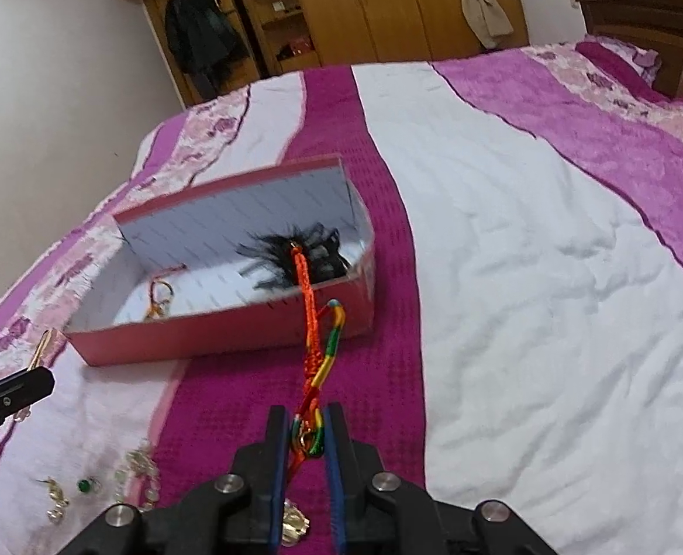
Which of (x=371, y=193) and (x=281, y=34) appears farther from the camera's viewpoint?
(x=281, y=34)

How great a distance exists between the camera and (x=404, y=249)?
0.322 metres

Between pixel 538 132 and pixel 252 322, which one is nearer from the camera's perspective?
pixel 252 322

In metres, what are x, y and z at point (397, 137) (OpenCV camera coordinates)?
(0.107, -0.260, 0.625)

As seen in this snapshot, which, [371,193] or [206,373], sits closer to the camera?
[206,373]

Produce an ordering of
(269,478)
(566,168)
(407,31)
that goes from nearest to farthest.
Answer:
(269,478)
(566,168)
(407,31)

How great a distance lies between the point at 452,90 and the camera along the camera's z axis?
3.026 feet

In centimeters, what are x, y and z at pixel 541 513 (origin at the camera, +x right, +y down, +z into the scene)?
(9.9, 10.5, 12.2)

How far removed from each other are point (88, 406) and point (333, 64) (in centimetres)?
263.7

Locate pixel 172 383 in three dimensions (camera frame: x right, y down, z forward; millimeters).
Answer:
(-129, 79, 243)

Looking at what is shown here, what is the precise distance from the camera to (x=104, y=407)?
0.232 metres

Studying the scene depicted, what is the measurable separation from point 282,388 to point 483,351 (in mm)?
131

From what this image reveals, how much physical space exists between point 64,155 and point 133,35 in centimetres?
148.3

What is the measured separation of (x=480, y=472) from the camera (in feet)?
0.490

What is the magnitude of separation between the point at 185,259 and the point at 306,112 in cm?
79.4

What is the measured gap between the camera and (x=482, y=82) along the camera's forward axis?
926mm

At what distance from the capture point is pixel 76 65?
5.202 feet

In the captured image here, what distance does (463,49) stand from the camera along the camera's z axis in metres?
2.114

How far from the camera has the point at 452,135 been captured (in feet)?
1.911

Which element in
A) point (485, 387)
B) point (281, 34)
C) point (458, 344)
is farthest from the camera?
point (281, 34)

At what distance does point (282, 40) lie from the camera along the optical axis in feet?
8.144

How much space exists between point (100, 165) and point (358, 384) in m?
2.400

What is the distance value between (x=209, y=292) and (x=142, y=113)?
9.121 feet
